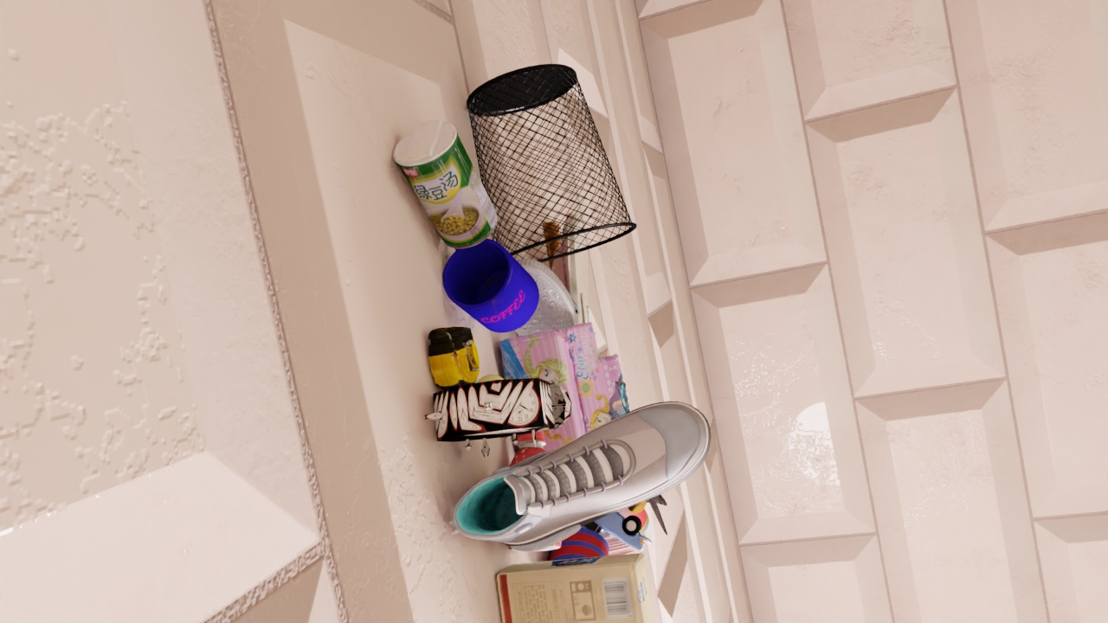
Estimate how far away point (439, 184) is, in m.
0.78
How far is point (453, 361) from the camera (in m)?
0.78
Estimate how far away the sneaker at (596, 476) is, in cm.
77.3
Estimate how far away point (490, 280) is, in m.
0.84
